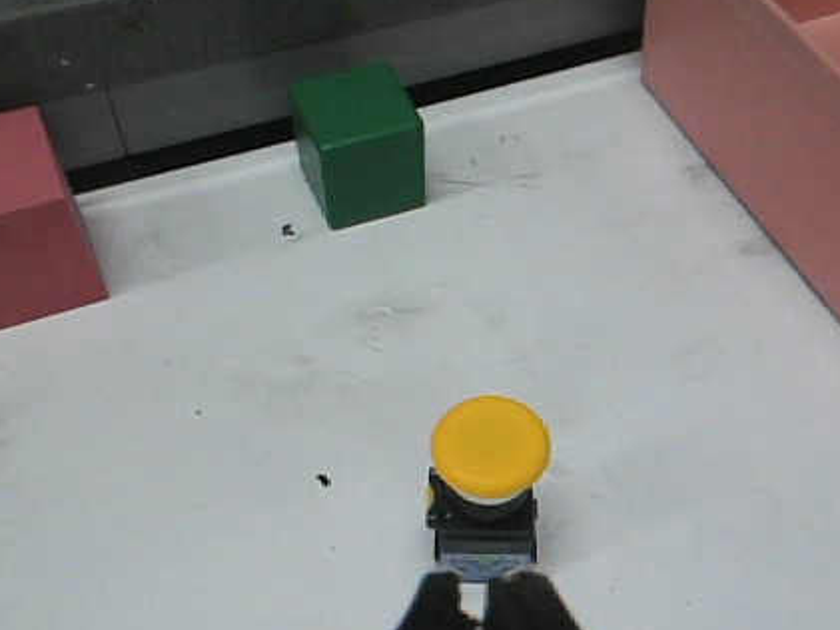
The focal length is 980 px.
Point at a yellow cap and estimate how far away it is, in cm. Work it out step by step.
Position in the image: (491, 445)
Opposite edges: (431, 448), (549, 448)
Size in pixels = 549 - 431 = 118 px
Physical size ~ 3.7 cm
Depth = focal length * physical size / size in pixels = 980 * 3.7 / 118 = 30.7 cm
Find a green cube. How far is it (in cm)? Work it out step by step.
Position in the image: (360, 128)
Opposite edges: (344, 72), (378, 216)
Size in pixels = sqrt((378 - 344)**2 + (216 - 72)**2) = 148 px
Physical size ~ 6.5 cm
Depth = focal length * physical size / size in pixels = 980 * 6.5 / 148 = 43.0 cm
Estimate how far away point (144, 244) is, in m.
0.451
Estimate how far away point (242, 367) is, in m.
0.414
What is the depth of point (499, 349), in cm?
42.5
